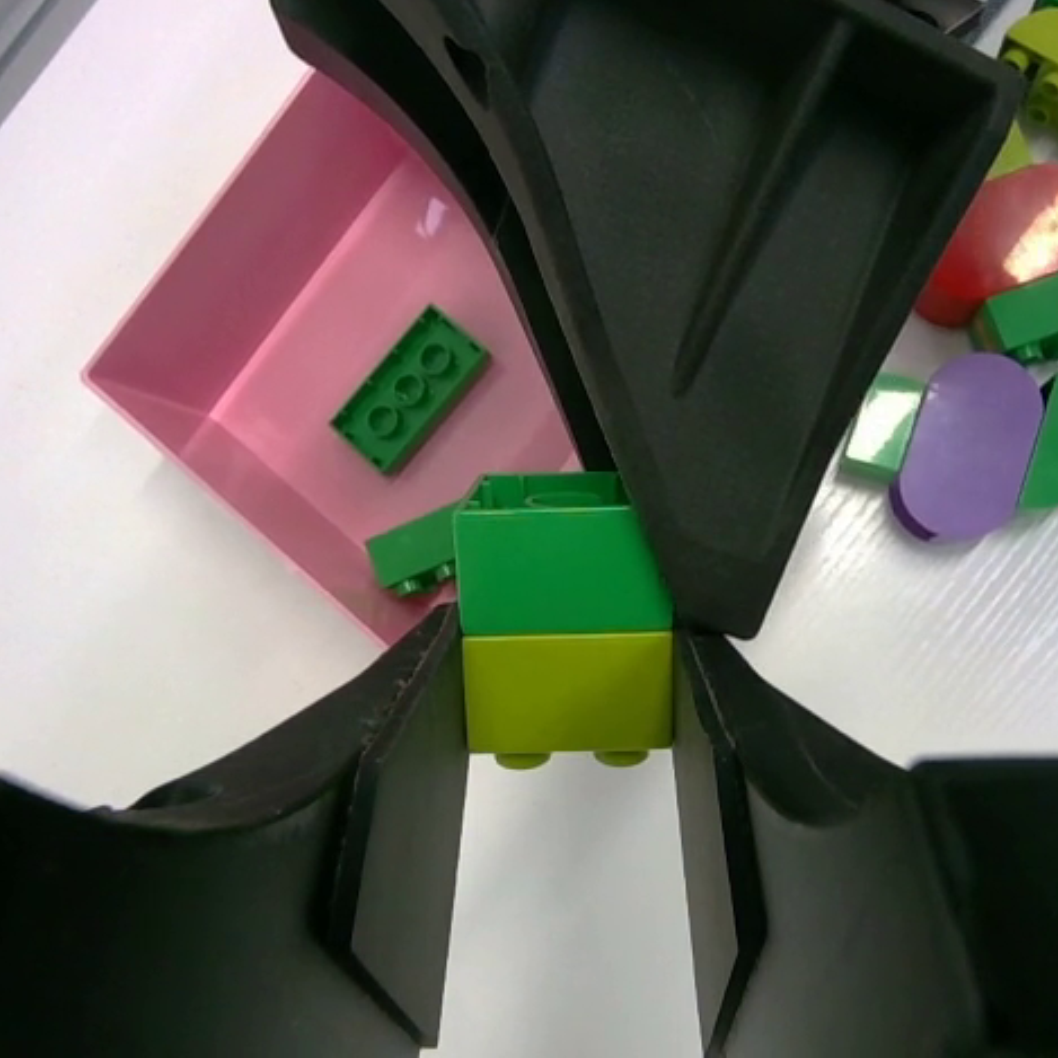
**Question:** Suppose a toss meant for the green brick seen at <431, 368> hit the purple lego seen at <977, 425> instead. Did it go wide to the right or left of the target, as seen by the camera?
**Answer:** right

**Question:** Suppose the image were accidentally flipped top-to-bottom. On which side of centre would the purple lego seen at <977, 425> then be, right or left?
**Answer:** right

**Question:** If one sentence says the wide pink bin seen at <330, 240> is not left of centre and another says the wide pink bin seen at <330, 240> is not right of centre, which sentence is wrong, the first or the second?
**Answer:** the first

**Question:** If you cut the picture in two and binned the half without the part of the wide pink bin seen at <330, 240>, which half, left or right, did you bin?
**Answer:** right

